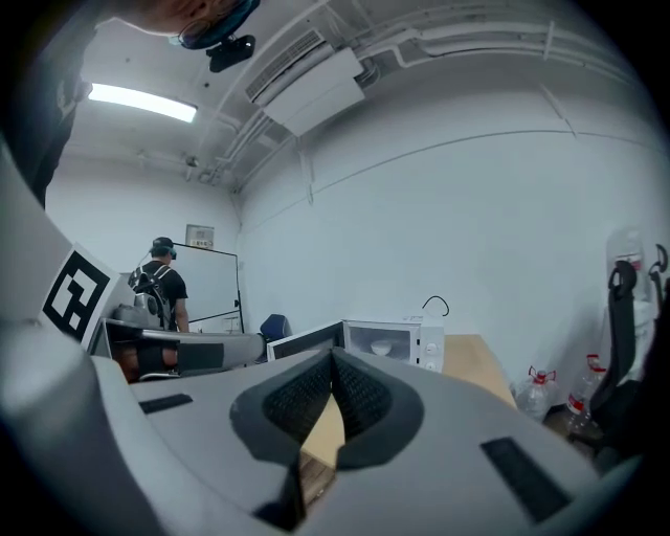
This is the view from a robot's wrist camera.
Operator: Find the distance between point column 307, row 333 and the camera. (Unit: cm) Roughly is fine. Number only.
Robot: 54
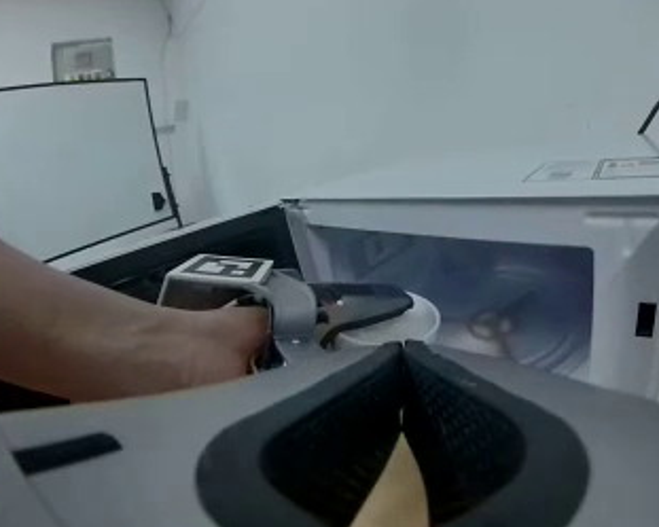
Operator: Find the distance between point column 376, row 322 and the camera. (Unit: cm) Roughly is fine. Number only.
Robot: 26
